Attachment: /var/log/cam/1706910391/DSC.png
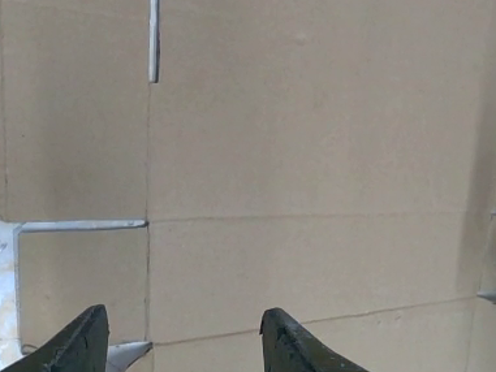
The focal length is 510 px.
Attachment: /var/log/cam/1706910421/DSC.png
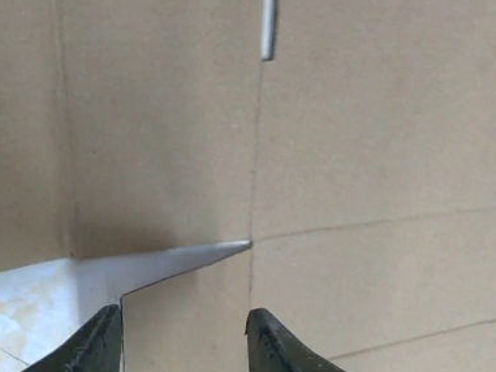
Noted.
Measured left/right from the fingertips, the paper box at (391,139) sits 7.4 centimetres to the right.
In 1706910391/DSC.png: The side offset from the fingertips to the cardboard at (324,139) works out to 7.1 centimetres to the right.
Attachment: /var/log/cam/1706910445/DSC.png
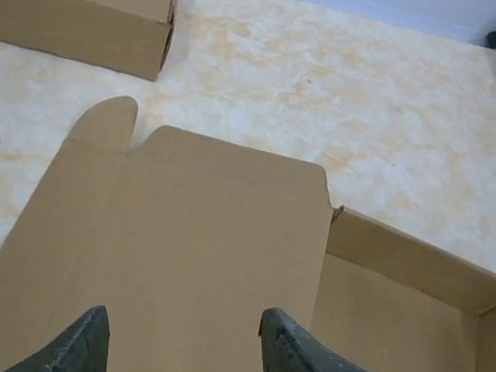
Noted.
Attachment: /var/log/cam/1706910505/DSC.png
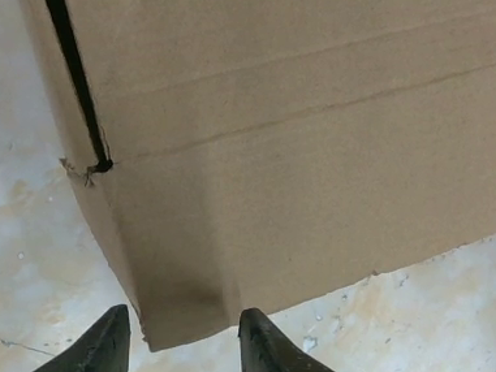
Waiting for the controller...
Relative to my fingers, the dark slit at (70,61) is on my left.
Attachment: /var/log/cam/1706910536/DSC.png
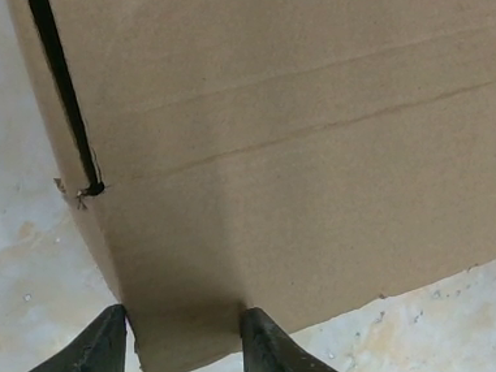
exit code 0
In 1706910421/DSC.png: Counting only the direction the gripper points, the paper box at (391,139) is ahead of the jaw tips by 7.4 centimetres.
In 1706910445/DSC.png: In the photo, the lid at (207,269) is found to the right of the gripper.
